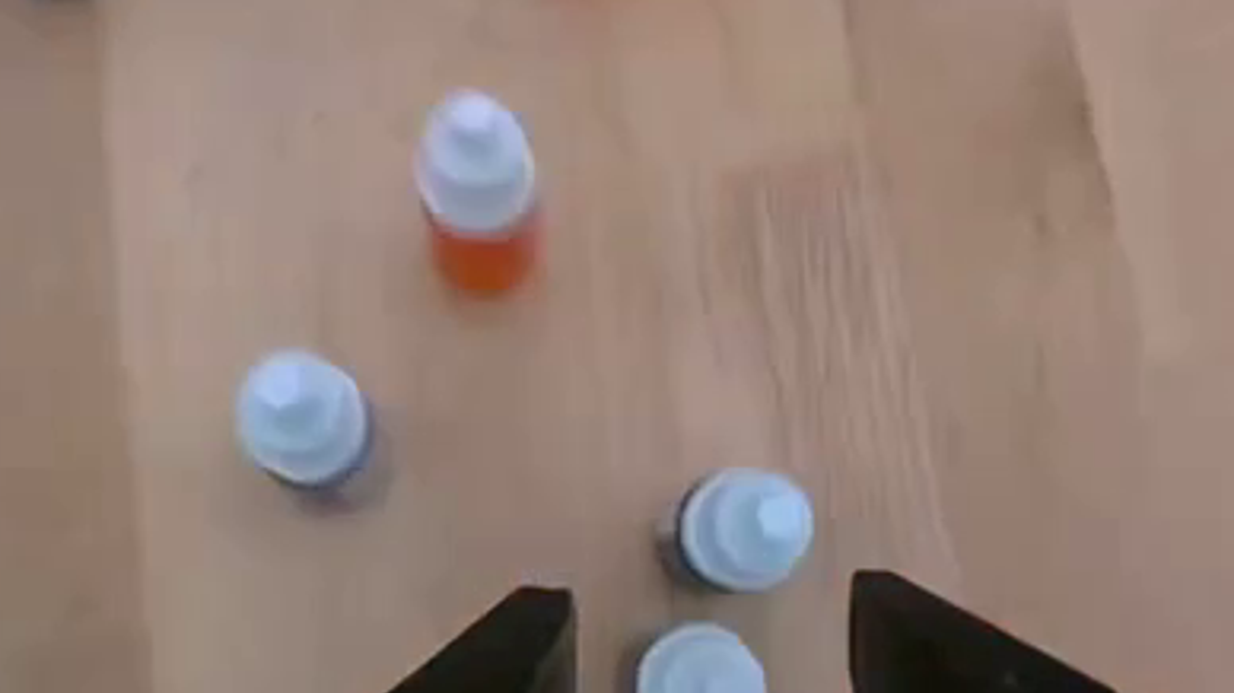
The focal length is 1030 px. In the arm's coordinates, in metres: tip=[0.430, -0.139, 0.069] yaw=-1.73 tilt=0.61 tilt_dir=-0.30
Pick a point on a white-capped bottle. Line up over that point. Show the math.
White-capped bottle: at (701, 688)
Where the gripper would land: (666, 628)
Error right in the picture ≈ 0.004 m
Error up in the picture ≈ -0.008 m
Picture right, in the arm's axes = (cos(yaw), sin(yaw)) = (cos(-1.73), sin(-1.73)) = (-0.159, -0.987)
Picture up, in the arm's axes = (-sin(yaw), cos(yaw)) = (0.987, -0.159)
Move = error right × picture right + error up × picture up = 0.004 × (-0.159, -0.987) + (-0.008) × (0.987, -0.159) = (-0.009, -0.003) m
New position = tip + move = (0.430, -0.139) + (-0.009, -0.003) = (0.421, -0.142) m
Length of the move = √((-0.009)² + (-0.003)²) = 0.009 m
Lined up before moving (within 0.02 m)? 0.009 < 0.02, so yes
